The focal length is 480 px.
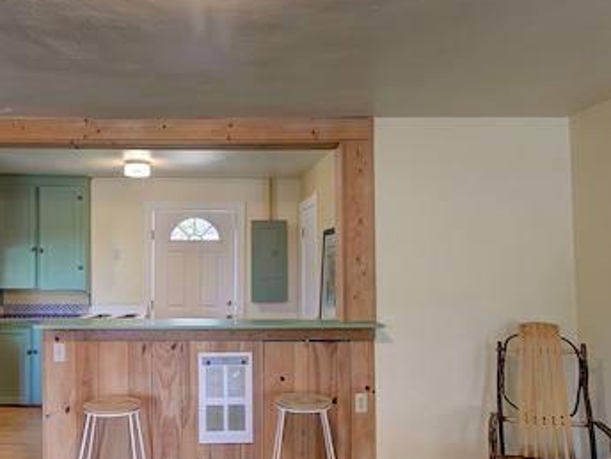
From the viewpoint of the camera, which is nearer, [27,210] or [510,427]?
[510,427]

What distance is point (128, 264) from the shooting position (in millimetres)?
4891

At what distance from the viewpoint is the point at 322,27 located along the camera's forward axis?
1.93 metres

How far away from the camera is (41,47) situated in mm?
1895

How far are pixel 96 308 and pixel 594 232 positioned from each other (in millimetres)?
4277

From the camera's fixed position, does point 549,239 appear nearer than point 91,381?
No

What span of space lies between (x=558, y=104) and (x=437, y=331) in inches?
57.6

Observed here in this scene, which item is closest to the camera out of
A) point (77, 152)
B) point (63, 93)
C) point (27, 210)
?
point (63, 93)

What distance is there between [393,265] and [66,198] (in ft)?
11.3

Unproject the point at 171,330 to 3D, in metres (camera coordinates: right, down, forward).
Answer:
(-0.80, 0.60, 2.70)

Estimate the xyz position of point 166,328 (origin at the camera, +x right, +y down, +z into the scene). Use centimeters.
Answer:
(-82, 58, 267)

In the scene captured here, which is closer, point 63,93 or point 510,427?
point 63,93

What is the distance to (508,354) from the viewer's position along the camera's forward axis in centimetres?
313

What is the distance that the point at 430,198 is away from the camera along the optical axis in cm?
318

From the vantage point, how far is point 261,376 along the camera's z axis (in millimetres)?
2824

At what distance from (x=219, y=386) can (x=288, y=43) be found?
1.90 meters

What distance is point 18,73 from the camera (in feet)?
6.98

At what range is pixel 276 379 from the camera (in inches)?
112

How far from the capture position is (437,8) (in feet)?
6.10

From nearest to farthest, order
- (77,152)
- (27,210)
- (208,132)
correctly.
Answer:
(208,132) < (77,152) < (27,210)

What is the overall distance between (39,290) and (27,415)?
4.24ft

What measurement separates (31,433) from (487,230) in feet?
12.6

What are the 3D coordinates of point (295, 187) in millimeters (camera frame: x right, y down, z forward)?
(-147, -428, 5246)
